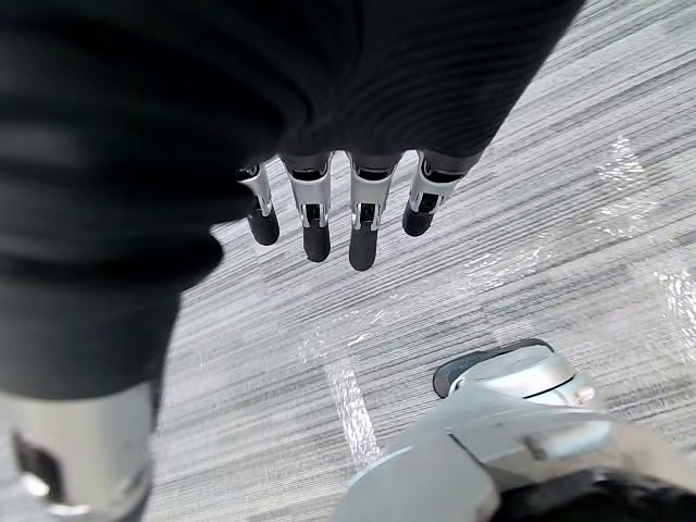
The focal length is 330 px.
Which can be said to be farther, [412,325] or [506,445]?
[412,325]

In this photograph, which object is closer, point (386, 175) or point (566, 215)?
point (386, 175)

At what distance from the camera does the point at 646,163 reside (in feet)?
1.576

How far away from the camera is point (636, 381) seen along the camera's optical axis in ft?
1.515

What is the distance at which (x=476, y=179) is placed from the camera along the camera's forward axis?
21.86 inches

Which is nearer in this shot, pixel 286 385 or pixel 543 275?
pixel 543 275

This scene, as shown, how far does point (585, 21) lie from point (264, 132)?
2.463ft

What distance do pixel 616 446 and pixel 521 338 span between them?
0.446 meters

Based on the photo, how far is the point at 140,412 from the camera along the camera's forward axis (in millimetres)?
65

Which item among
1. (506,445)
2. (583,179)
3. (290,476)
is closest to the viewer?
(506,445)

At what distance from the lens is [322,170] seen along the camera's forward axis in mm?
120

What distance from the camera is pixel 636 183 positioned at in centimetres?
48.2

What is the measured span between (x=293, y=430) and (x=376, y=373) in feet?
0.669

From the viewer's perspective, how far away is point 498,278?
528mm

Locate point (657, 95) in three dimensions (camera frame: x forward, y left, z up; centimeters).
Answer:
(48.2, -48.4, 27.5)

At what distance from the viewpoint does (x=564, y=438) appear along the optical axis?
11.3 centimetres

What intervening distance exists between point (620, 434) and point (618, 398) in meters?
0.474

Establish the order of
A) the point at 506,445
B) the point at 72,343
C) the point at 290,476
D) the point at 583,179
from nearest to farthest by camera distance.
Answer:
1. the point at 72,343
2. the point at 506,445
3. the point at 583,179
4. the point at 290,476

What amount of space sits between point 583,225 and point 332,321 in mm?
436

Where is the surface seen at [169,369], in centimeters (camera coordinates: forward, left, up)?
(76.2, 39.7, -21.9)

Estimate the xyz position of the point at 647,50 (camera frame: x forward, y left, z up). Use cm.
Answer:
(49.2, -48.2, 35.2)

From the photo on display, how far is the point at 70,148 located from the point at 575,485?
0.418 feet

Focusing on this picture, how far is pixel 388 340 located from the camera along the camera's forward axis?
57.3 centimetres
